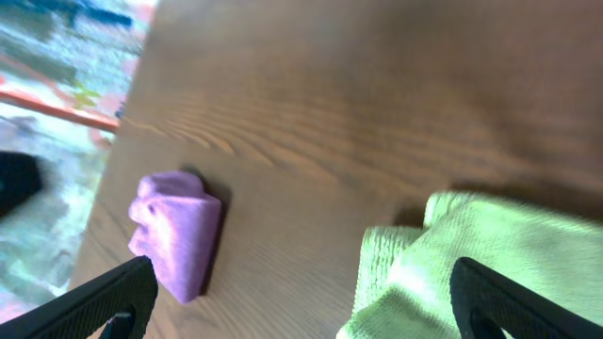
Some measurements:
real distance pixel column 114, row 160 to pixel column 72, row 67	373 millimetres
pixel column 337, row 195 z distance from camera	256 millimetres
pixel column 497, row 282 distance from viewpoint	75 millimetres
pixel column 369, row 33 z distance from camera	270 millimetres
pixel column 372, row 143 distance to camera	244 millimetres
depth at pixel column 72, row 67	846 millimetres
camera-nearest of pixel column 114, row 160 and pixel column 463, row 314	pixel column 463, row 314
